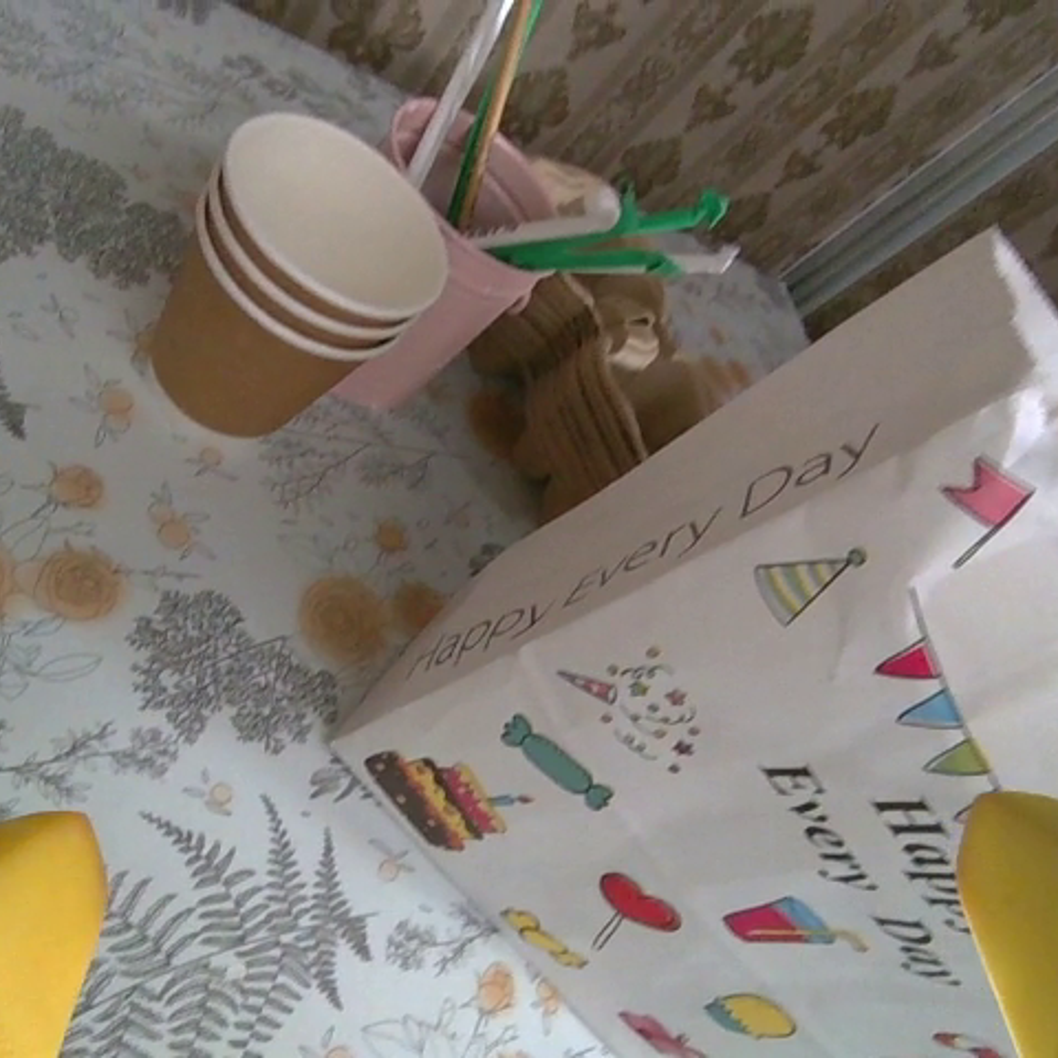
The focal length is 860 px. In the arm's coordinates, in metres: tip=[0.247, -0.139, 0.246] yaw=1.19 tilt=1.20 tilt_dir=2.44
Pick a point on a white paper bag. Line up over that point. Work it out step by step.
White paper bag: at (693, 739)
Spot straight below the gripper: (11, 1035)
Offset right in the image ≈ 0.124 m
Offset up in the image ≈ 0.068 m
Image right, in the arm's axes = (cos(yaw), sin(yaw)) = (cos(1.19), sin(1.19)) = (0.372, 0.928)
Image up, in the arm's axes = (-sin(yaw), cos(yaw)) = (-0.928, 0.372)
Move = offset right × image right + offset up × image up = 0.124 × (0.372, 0.928) + 0.068 × (-0.928, 0.372) = (-0.017, 0.140) m
Goal = tip + move = (0.247, -0.139) + (-0.017, 0.140) = (0.230, 0.001) m
Length of the move = √((-0.017)² + 0.140²) = 0.141 m
Lined up before moving (within 0.02 m)? 0.141 ≥ 0.02, so no
